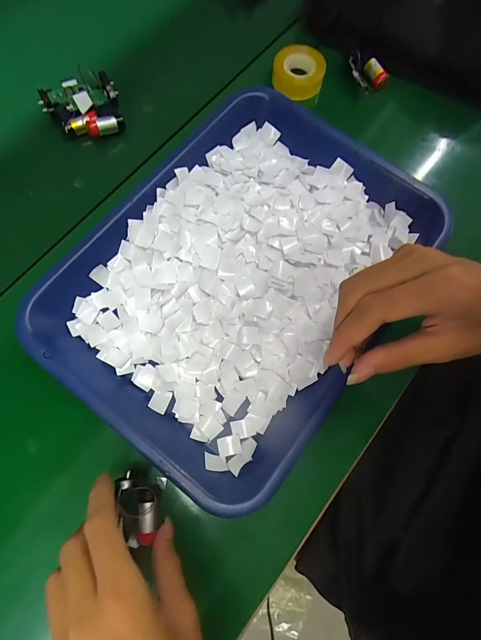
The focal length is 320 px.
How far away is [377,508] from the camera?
310 millimetres

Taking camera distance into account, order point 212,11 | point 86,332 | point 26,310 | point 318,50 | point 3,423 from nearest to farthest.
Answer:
point 26,310 → point 86,332 → point 318,50 → point 212,11 → point 3,423

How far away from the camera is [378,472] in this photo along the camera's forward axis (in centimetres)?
32.4

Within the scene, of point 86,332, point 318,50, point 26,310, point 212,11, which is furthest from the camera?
point 212,11

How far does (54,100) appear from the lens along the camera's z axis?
1.068 ft

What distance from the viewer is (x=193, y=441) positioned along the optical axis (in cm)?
26.2

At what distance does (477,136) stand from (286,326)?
0.365m

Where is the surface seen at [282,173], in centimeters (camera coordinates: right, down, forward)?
(4.2, -14.8, 31.8)

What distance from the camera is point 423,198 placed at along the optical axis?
29.9cm

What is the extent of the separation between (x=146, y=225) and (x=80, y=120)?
0.483 ft

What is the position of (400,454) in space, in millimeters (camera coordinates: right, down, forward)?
(164, 138, 324)

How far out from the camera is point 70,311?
28.4 centimetres

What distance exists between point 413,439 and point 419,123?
0.448 m

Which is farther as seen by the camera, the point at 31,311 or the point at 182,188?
the point at 182,188

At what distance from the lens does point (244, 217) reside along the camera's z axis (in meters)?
0.286

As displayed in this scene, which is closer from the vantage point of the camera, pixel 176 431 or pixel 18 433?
pixel 176 431

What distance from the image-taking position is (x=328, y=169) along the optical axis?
12.73 inches

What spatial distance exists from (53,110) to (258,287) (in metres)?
0.280

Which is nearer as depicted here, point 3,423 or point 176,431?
point 176,431

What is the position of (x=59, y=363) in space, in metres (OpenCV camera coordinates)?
(-0.144, 0.035, 0.253)

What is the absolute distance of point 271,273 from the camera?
280mm

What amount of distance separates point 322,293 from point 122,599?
0.806ft

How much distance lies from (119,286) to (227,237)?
10.8 cm
